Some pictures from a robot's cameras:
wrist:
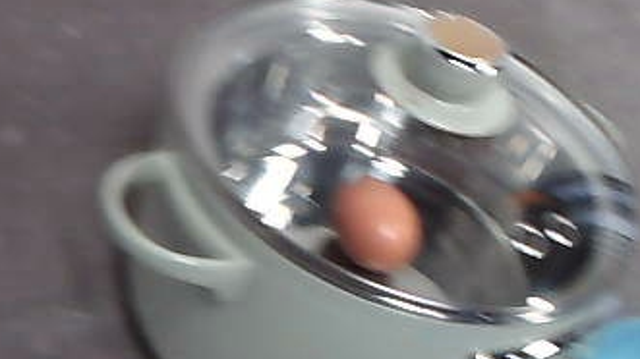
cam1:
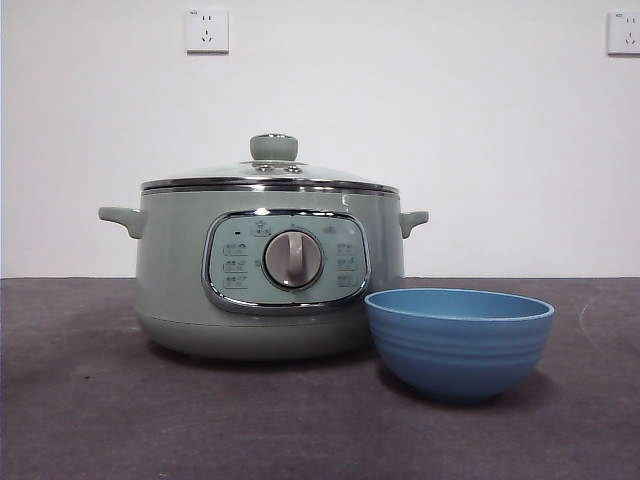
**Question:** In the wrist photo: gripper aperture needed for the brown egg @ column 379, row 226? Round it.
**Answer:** Approximately 0.04 m.

